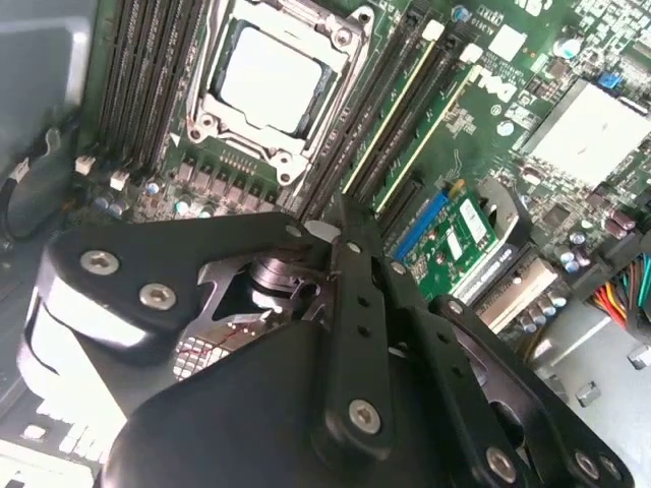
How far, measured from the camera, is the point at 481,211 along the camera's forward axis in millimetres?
191

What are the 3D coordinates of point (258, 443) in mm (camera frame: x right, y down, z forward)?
(-10, 31, 61)

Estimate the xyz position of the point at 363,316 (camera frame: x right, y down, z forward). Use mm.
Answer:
(9, 17, 90)

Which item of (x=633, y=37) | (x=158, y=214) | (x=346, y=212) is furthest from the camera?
(x=158, y=214)

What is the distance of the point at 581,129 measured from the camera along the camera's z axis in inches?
7.95

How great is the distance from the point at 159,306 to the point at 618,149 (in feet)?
0.763

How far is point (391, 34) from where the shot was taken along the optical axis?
19.3 cm

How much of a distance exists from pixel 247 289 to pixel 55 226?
0.205 m

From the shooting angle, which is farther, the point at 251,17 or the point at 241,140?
the point at 241,140

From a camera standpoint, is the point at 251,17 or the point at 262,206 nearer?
the point at 251,17

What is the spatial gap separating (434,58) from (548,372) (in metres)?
0.213

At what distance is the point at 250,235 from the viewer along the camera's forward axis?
0.107 m

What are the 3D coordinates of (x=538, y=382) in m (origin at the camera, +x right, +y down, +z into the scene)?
(0.055, 0.037, 0.103)

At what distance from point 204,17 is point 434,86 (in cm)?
11.8

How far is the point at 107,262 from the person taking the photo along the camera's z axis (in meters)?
0.075

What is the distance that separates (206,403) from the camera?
0.064m

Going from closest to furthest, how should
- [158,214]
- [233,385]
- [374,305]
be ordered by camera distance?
[233,385]
[374,305]
[158,214]

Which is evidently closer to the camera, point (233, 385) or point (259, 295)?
point (233, 385)

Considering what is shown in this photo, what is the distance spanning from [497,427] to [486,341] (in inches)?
1.56

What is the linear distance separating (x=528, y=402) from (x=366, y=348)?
0.156ft

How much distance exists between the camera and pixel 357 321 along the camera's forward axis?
0.088m

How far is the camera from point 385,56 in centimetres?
19.8

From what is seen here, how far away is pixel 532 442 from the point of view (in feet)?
0.300
